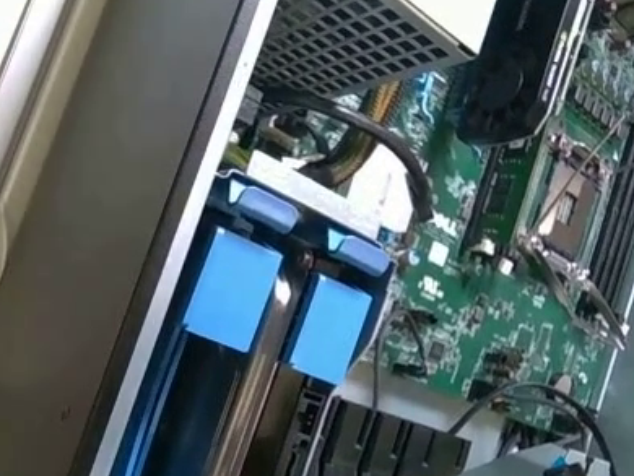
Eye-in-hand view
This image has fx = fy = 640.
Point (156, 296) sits 131 mm from the camera.
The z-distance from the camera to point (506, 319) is 424 mm.
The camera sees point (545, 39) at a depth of 335 mm.
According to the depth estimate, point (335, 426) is 255 mm from the camera.
